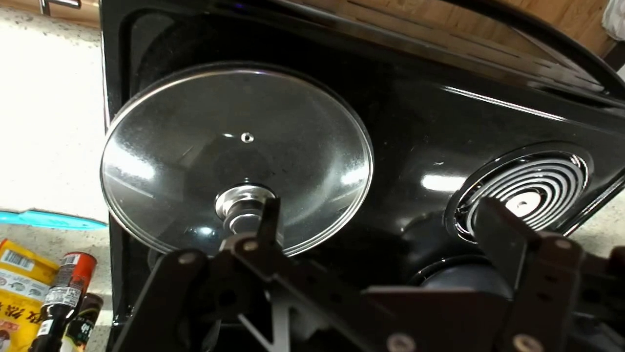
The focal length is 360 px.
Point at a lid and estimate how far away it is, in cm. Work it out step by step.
Location: (237, 135)
Edges: (102, 159), (372, 157)
Span in the image = √((372 − 102)² + (159 − 157)²) = 270 px
Actual span ≈ 25.4 cm
Distance = focal length × actual span / span in the image = 360 × 25.4 / 270 = 33.9 cm
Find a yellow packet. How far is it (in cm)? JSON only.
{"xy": [27, 270], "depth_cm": 53.8}
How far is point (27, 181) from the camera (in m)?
0.471
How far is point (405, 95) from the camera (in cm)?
41.9
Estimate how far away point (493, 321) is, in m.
0.085
